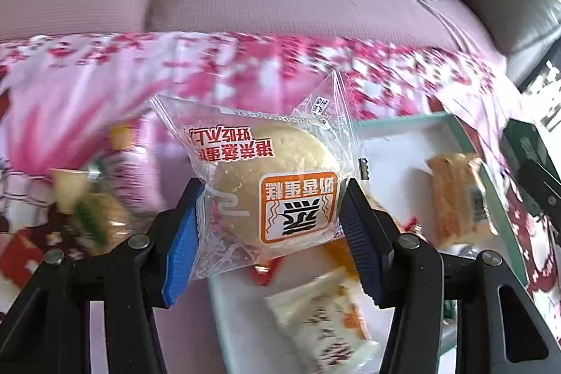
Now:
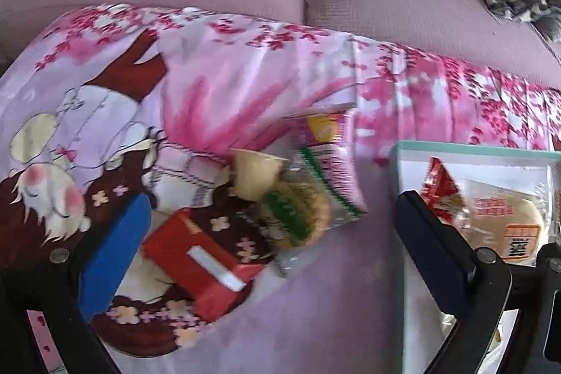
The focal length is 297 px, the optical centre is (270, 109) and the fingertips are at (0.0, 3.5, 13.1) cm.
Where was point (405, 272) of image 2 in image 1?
[207, 272]
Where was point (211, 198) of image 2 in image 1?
[47, 215]
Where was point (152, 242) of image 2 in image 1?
[3, 262]
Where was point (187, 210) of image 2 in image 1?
[26, 229]
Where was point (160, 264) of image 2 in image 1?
[14, 279]
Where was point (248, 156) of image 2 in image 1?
[58, 174]
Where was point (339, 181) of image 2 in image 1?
[130, 186]
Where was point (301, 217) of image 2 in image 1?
[98, 225]
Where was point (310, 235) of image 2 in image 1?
[108, 242]
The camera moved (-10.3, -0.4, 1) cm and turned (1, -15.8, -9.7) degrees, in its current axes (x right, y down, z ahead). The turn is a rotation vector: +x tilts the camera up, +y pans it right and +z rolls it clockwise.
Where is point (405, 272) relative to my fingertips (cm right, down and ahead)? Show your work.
In image 1: (207, 272)
Lens distortion: too large to triangulate
Depth by eye ≈ 16.8 cm
Right of the camera ≈ 9.4 cm
Down from the camera ≈ 11.3 cm
Offset = (right, down, depth) - fingertips = (9.4, 11.3, 16.8) - (0.0, 3.5, 13.1) = (9.4, 7.8, 3.7) cm
Between the fingers? no
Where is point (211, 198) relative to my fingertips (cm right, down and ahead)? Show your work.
In image 1: (47, 215)
Lens distortion: too large to triangulate
Depth by eye ≈ 22.9 cm
Right of the camera ≈ -4.8 cm
Down from the camera ≈ 7.1 cm
Offset = (right, down, depth) - fingertips = (-4.8, 7.1, 22.9) - (0.0, 3.5, 13.1) = (-4.8, 3.6, 9.8) cm
Between the fingers? no
